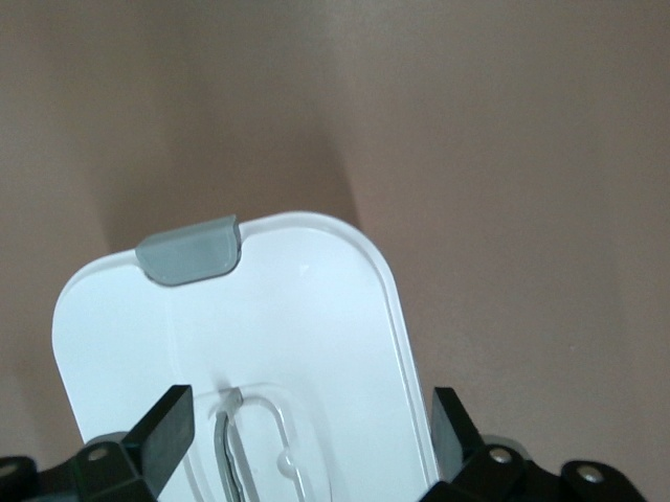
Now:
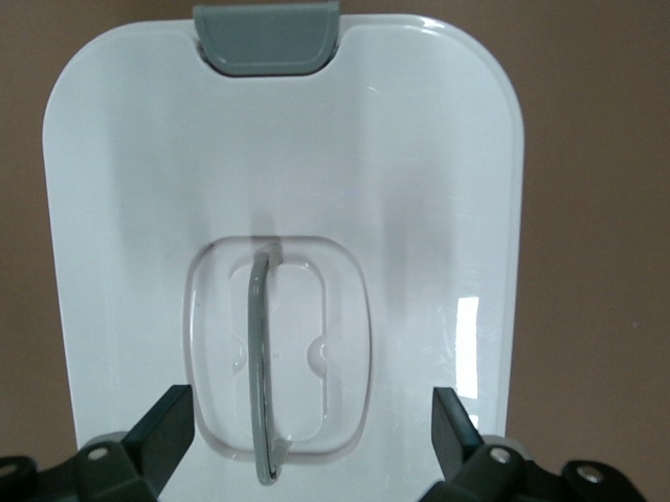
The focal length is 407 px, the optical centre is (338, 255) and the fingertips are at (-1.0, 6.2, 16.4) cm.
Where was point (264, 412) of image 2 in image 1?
out of view
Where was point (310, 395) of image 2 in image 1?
[287, 493]
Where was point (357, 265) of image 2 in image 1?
[296, 396]
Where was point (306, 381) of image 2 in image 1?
[281, 484]
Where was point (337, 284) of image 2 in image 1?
[288, 410]
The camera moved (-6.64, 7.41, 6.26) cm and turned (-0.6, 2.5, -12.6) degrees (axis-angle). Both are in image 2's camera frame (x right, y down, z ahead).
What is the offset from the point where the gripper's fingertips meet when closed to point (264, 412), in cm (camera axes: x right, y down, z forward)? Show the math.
Same point in image 1: out of view, so can't triangulate
Depth by eye ≈ 18.9 cm
Right of the camera = (x - centre x) · depth / focal length = (264 - 338) · 18.9 / 407 = -3.4 cm
Down from the camera = (y - centre y) · depth / focal length = (412 - 255) · 18.9 / 407 = 7.3 cm
From the fingertips = (right, down, depth) - fingertips = (-3.4, 7.3, 18.9) - (-1.0, 6.2, 16.4) = (-2.4, 1.1, 2.5) cm
Is that point where the fingertips would close? no
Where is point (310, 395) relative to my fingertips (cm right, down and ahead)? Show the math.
Same point in image 1: (287, 493)
Lens distortion: small
With the camera's turn undone = (287, 493) rotated by (0.6, -2.5, 12.6) degrees = (219, 471)
Parallax in x = 219 - 310 = -91 px
Pixels from centre = 219 - 338 = -119 px
Depth = (focal length · move right - pixels from centre · move ahead) / parallax = (407 · (-6.64) - (-119) · 6.26) / (-91) = (-2702.48 - (-744.94)) / (-91) = -1957.54 / (-91) = 21.5 cm
Right of the camera = (x - centre x) · depth / focal length = (310 - 338) · 21.5 / 407 = -1.5 cm
Down from the camera = (y - centre y) · depth / focal length = (395 - 255) · 21.5 / 407 = 7.4 cm
From the fingertips = (right, down, depth) - fingertips = (-1.5, 7.4, 21.5) - (-1.0, 6.2, 16.4) = (-0.5, 1.2, 5.1) cm
Is that point where the fingertips would close? no
